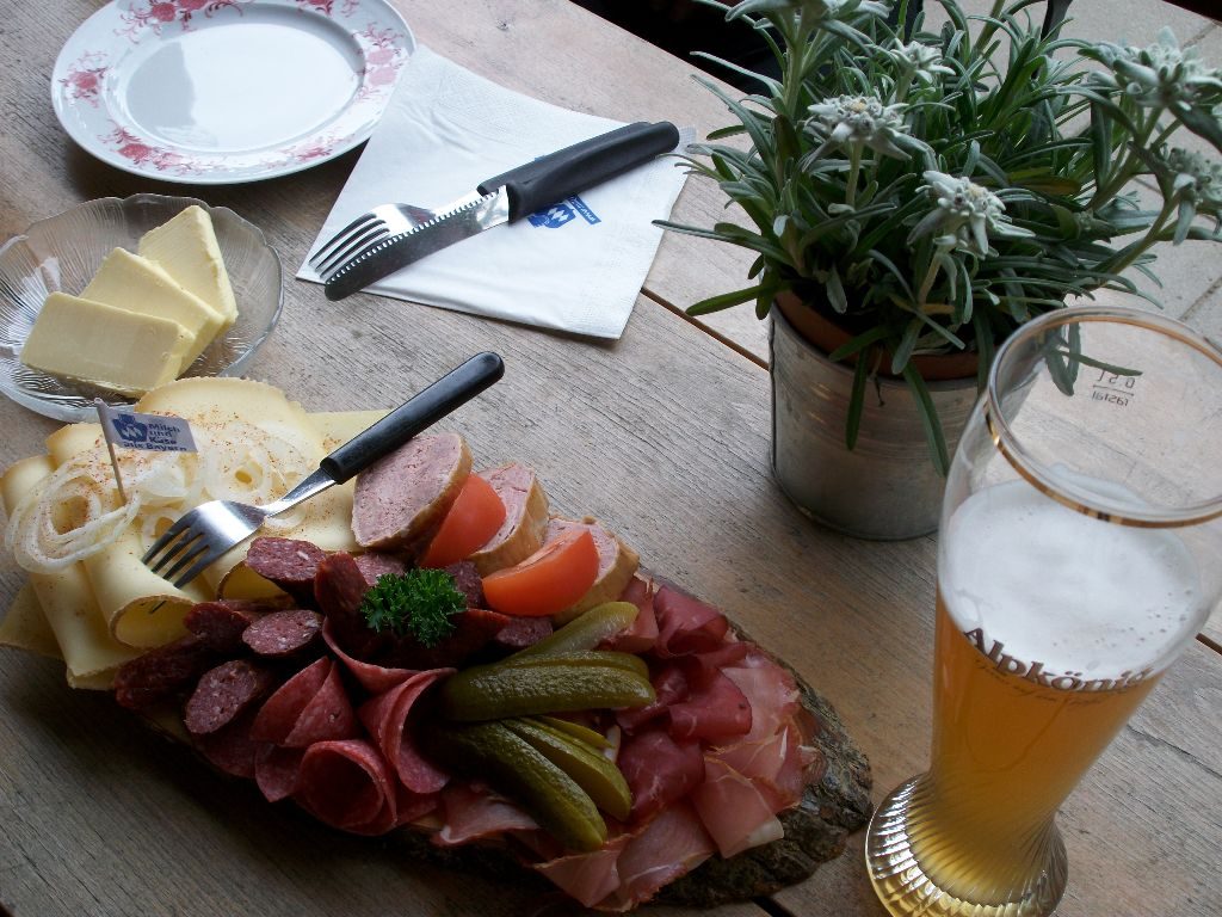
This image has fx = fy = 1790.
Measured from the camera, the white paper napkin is 90.2 cm away.
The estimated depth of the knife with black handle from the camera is 91.2 cm.
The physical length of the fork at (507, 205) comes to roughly 19.8 cm.
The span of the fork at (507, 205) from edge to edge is 2.2 cm.
